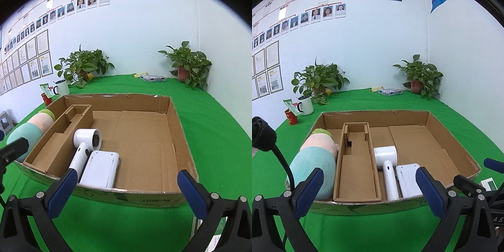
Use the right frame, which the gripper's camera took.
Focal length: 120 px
So how far away from us is the shallow cardboard box at pixel (454,147) in this picture, in inches? Digits only.
12.2
What is the distance between the camera and the spot at pixel (409,62), in inches? Digits only.
42.5
So how far away from us is the cardboard insert at pixel (357,161) in this picture, in inches? Digits only.
10.5
Camera-wise, the red cup at pixel (291,116) or the white hair dryer at pixel (388,165), which is closer?
white hair dryer
How far does the camera sit from the white mug at pixel (306,105), in inches? Digits only.
24.0
Which object, the spot at pixel (364,107) or the flat packet at pixel (390,91), has more distance to the camera?
flat packet at pixel (390,91)
Distance between the white mug at pixel (306,105) and the red cup at pixel (291,116) please
Give it in inches. Digits only.
5.0
